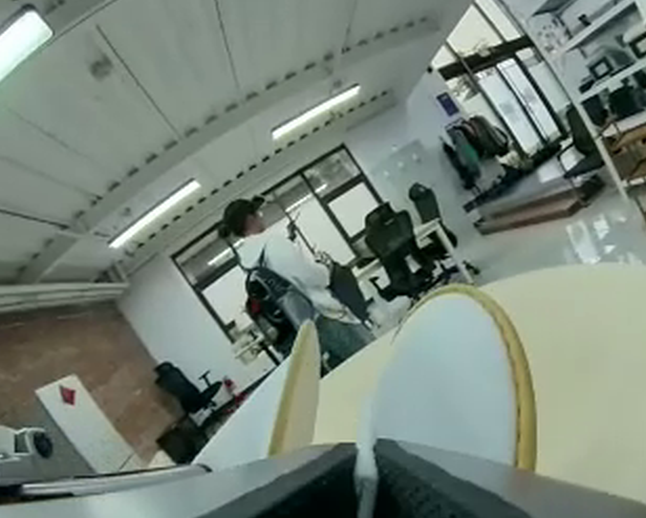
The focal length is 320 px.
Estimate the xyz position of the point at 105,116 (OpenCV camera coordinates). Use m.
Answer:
(-1.702, -1.114, 2.181)

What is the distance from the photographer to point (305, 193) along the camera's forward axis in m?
4.922

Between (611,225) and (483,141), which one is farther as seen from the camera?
(483,141)

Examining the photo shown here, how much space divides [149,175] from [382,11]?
2.997 m

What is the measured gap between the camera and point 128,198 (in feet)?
10.171

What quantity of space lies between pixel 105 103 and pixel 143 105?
35.7 centimetres

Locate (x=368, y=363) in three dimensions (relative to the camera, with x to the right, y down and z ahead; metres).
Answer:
(0.119, 0.286, 0.827)

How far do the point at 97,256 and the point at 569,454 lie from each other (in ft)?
16.973

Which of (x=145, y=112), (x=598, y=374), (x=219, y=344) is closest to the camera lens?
(x=598, y=374)

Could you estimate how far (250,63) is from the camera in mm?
2746

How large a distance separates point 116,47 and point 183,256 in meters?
3.470

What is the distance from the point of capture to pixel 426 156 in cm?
491.6

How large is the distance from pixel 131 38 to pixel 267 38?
122.2 centimetres

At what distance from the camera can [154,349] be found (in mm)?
4705

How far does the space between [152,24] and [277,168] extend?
3.241 metres

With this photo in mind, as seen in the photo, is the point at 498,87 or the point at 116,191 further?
the point at 498,87

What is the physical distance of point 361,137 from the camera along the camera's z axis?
4.962m

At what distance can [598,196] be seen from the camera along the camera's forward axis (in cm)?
259.8

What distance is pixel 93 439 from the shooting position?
2.030 m

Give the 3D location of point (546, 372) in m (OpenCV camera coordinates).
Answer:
(0.299, 0.151, 0.347)

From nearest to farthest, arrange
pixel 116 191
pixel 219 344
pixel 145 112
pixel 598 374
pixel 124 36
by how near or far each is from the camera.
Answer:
pixel 598 374
pixel 124 36
pixel 145 112
pixel 116 191
pixel 219 344

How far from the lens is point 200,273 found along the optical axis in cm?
480.0

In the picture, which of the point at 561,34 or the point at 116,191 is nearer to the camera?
the point at 561,34
